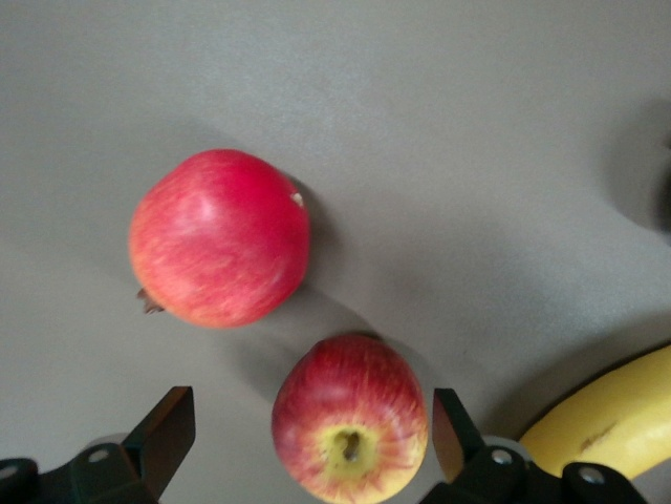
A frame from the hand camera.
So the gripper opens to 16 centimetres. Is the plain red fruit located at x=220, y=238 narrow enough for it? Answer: yes
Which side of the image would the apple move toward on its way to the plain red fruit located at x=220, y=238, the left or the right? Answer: left
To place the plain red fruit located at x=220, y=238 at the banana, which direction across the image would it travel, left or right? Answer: right
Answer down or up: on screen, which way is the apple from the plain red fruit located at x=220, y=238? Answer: down
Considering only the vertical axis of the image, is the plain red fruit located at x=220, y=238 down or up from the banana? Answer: up
